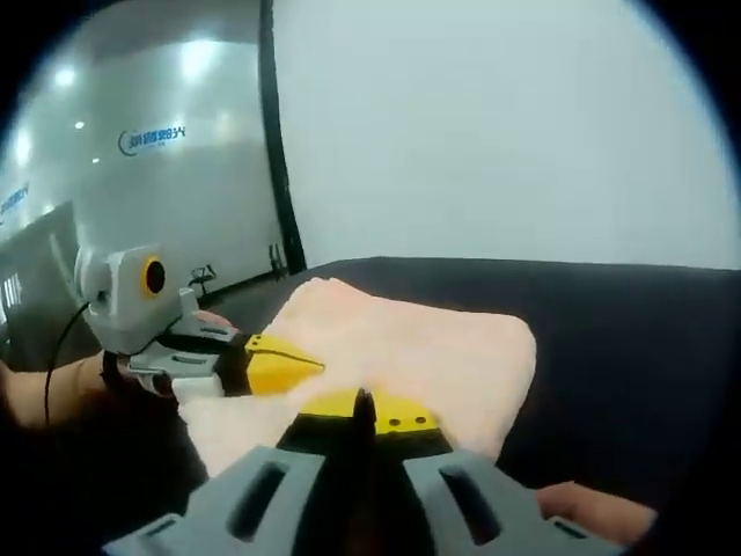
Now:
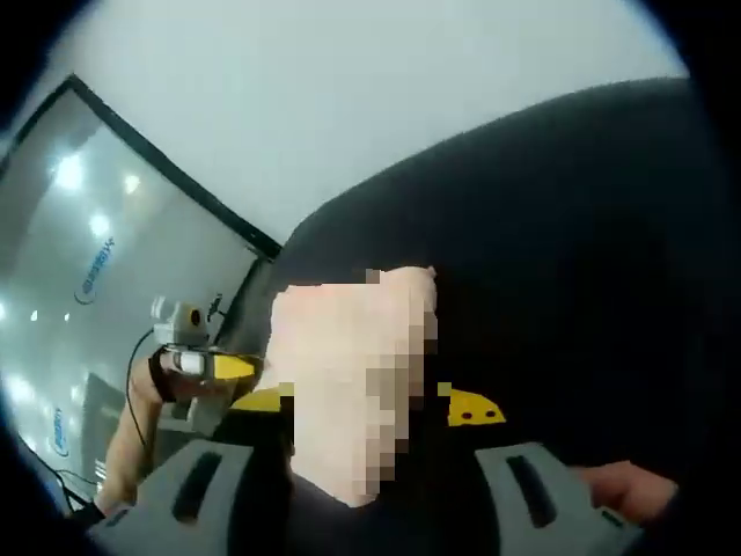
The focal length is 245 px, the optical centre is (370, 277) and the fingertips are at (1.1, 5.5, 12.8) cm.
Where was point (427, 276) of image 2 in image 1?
[527, 331]
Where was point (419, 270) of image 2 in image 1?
[519, 322]
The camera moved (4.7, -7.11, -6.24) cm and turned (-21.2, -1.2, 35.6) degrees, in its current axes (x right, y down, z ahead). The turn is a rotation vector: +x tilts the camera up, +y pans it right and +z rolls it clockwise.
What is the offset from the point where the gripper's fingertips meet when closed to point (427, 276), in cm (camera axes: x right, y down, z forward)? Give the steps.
Same point in image 1: (527, 331)
Lens distortion: significant, but it mostly cancels in the depth
Without the rotation = (527, 331) rotated by (21.2, 1.2, -35.6) degrees = (518, 134)
Parallax in y = 134 - 276 = -142 px
Pixels from centre = 134 - 277 = -143 px
Depth = (focal length * move down - pixels from centre * move ahead) / parallax = (245 * (-7.11) - (-143) * (-6.24)) / (-142) = (-1741.95 - 892.32) / (-142) = -2634.27 / (-142) = 18.6 cm
Right of the camera = (x - centre x) * depth / focal length = (427 - 370) * 18.6 / 245 = 4.3 cm
Down from the camera = (y - centre y) * depth / focal length = (276 - 277) * 18.6 / 245 = -0.1 cm
Offset = (right, down, depth) - fingertips = (4.3, -0.1, 18.6) - (1.1, 5.5, 12.8) = (3.2, -5.6, 5.8) cm
Between the fingers? no
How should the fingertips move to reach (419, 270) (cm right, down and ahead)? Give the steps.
Same point in image 1: (519, 322)
Lens distortion: significant, but it mostly cancels in the depth
Without the rotation = (519, 322) rotated by (21.2, 1.2, -35.6) degrees = (506, 130)
Parallax in y = 130 - 270 = -140 px
Pixels from centre = 130 - 277 = -147 px
Depth = (focal length * move down - pixels from centre * move ahead) / parallax = (245 * (-7.11) - (-147) * (-6.24)) / (-140) = (-1741.95 - 917.28) / (-140) = -2659.23 / (-140) = 19.0 cm
Right of the camera = (x - centre x) * depth / focal length = (419 - 370) * 19.0 / 245 = 3.8 cm
Down from the camera = (y - centre y) * depth / focal length = (270 - 277) * 19.0 / 245 = -0.5 cm
Offset = (right, down, depth) - fingertips = (3.8, -0.5, 19.0) - (1.1, 5.5, 12.8) = (2.7, -6.0, 6.2) cm
Between the fingers? no
